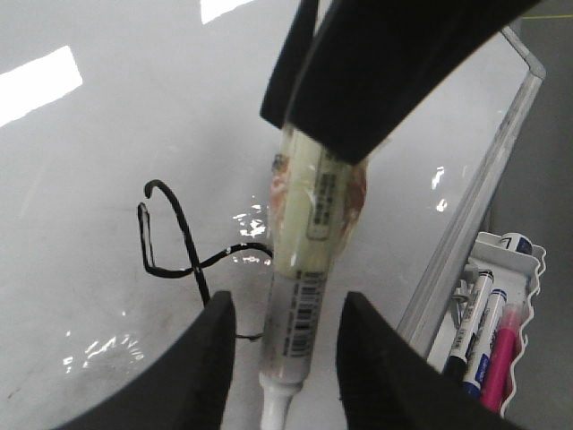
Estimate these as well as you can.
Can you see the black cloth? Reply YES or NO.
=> NO.
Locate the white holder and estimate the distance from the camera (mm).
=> x=500, y=331, 419 millimeters
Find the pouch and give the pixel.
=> Pouch not found.
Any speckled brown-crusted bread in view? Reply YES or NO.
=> NO.
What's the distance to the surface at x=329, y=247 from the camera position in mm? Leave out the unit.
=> 111
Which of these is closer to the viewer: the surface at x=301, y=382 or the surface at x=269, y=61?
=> surface at x=301, y=382
